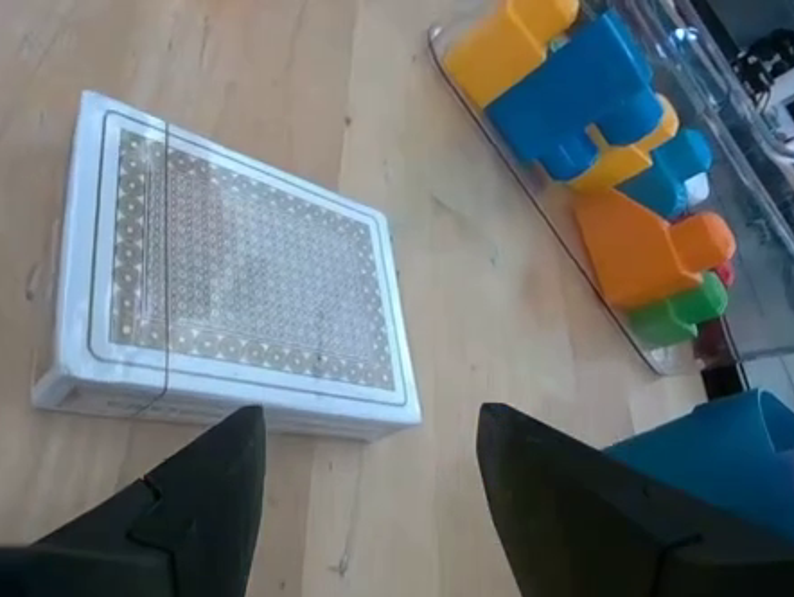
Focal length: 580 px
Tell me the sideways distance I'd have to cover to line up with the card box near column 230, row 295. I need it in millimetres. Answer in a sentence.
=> I'd say 29 mm to the left.
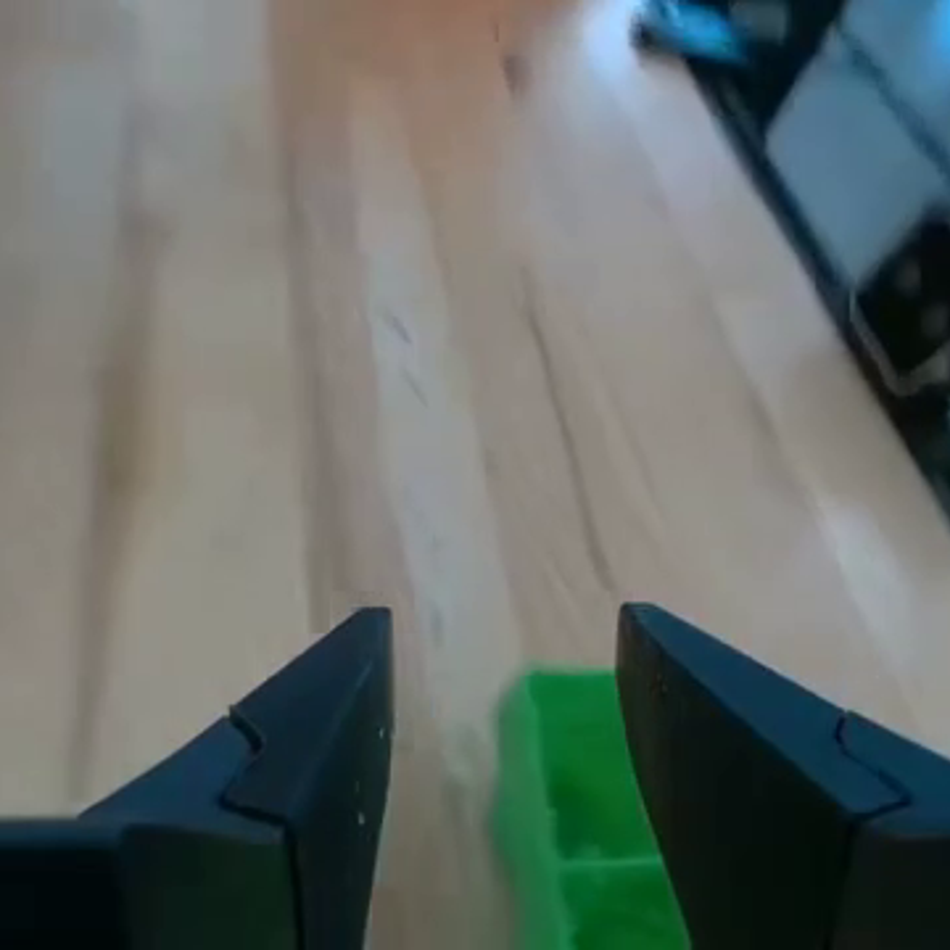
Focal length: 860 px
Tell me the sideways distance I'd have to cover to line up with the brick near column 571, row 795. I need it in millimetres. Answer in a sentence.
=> I'd say 20 mm to the right.
